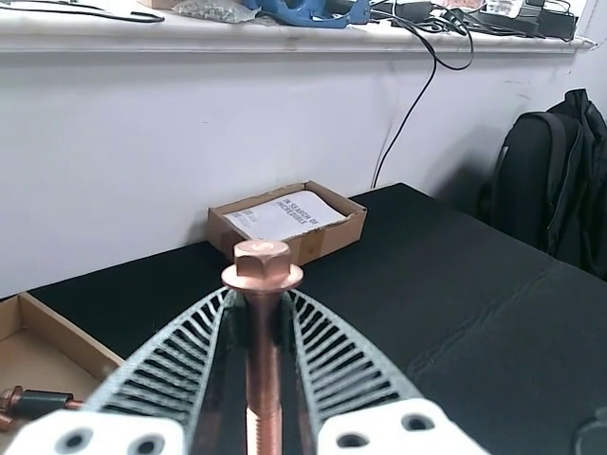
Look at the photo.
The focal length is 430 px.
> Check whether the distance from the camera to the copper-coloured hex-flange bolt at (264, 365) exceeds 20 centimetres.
no
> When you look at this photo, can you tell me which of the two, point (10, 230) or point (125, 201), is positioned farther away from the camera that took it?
point (125, 201)
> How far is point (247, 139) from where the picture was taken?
around 67.2 centimetres
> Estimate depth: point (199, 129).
around 61.0 centimetres
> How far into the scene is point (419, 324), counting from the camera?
around 56.9 centimetres
